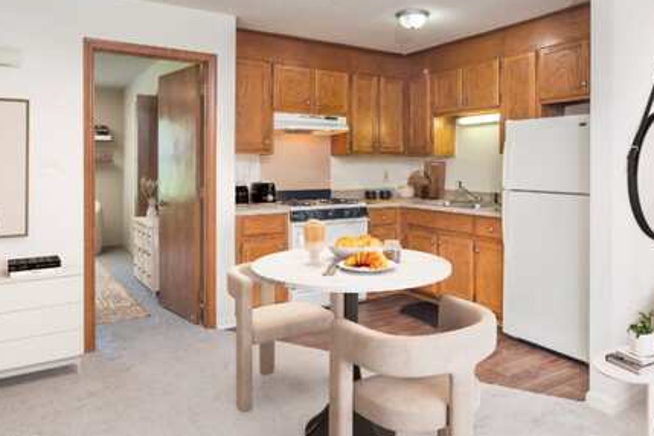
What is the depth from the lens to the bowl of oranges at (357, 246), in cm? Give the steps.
Opposite edges: (332, 250), (380, 240)
Physical span across the view: about 23.6 cm
Apparent span = sqrt((380 - 332)^2 + (250 - 240)^2) = 49 px
Focal length: about 560 px
Depth = focal length * physical span / apparent span = 560 * 23.6 / 49 = 269.7 cm
